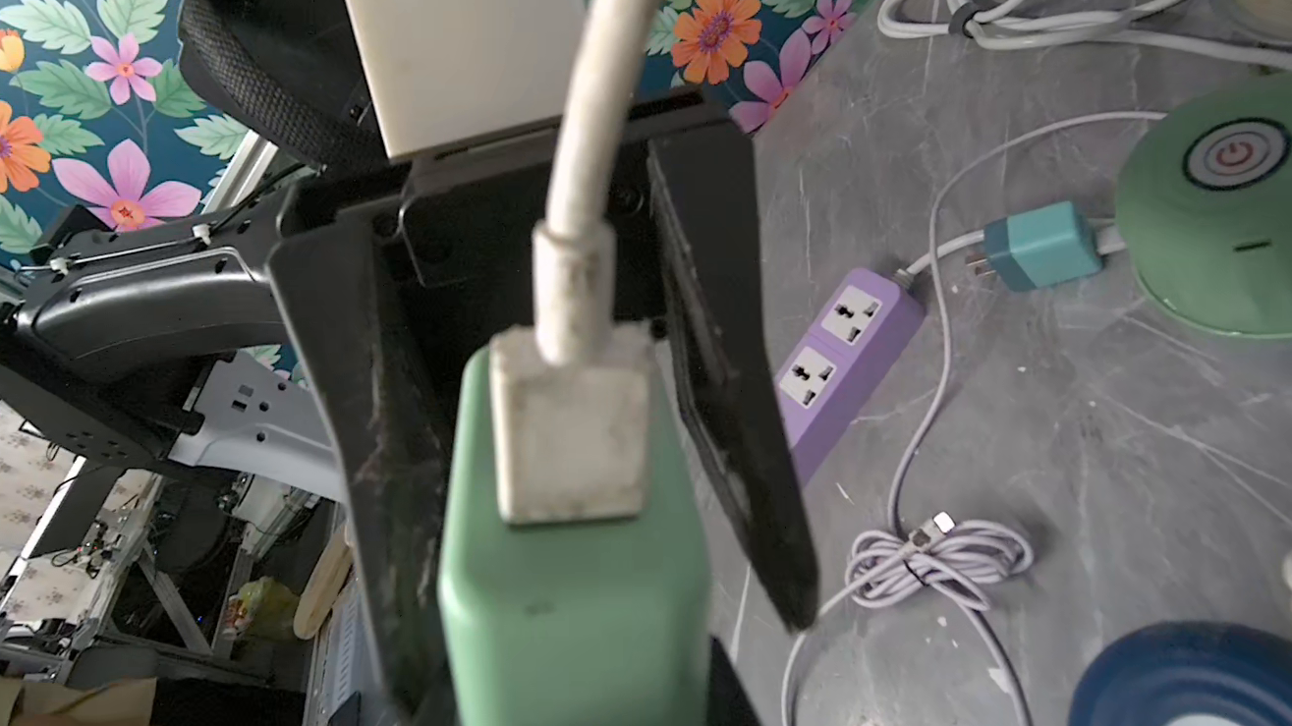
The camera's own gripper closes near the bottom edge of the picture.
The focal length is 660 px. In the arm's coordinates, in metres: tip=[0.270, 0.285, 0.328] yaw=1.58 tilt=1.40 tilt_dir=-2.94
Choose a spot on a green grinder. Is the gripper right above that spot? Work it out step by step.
Green grinder: pixel (1287, 193)
Where the gripper would land: below the image
Gap right in the image ≈ 0.149 m
Gap up in the image ≈ 0.156 m
Image right, in the arm's axes = (cos(yaw), sin(yaw)) = (cos(1.58), sin(1.58)) = (-0.009, 1.000)
Image up, in the arm's axes = (-sin(yaw), cos(yaw)) = (-1.000, -0.009)
Move = gap right × image right + gap up × image up = 0.149 × (-0.009, 1.000) + 0.156 × (-1.000, -0.009) = (-0.157, 0.148) m
Target = tip + move = (0.270, 0.285) + (-0.157, 0.148) = (0.113, 0.433) m
Distance to move = √((-0.157)² + 0.148²) = 0.216 m
Lined up (within 0.02 m)? 0.216 ≥ 0.02, so no
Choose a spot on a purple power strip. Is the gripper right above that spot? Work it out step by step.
Purple power strip: pixel (868, 323)
Where the gripper would land: below the image
Gap right in the image ≈ -0.013 m
Gap up in the image ≈ 0.284 m
Image right, in the arm's axes = (cos(yaw), sin(yaw)) = (cos(1.58), sin(1.58)) = (-0.009, 1.000)
Image up, in the arm's axes = (-sin(yaw), cos(yaw)) = (-1.000, -0.009)
Move = gap right × image right + gap up × image up = -0.013 × (-0.009, 1.000) + 0.284 × (-1.000, -0.009) = (-0.284, -0.016) m
Target = tip + move = (0.270, 0.285) + (-0.284, -0.016) = (-0.014, 0.269) m
Distance to move = √((-0.284)² + (-0.016)²) = 0.284 m
Lined up (within 0.02 m)? 0.284 ≥ 0.02, so no
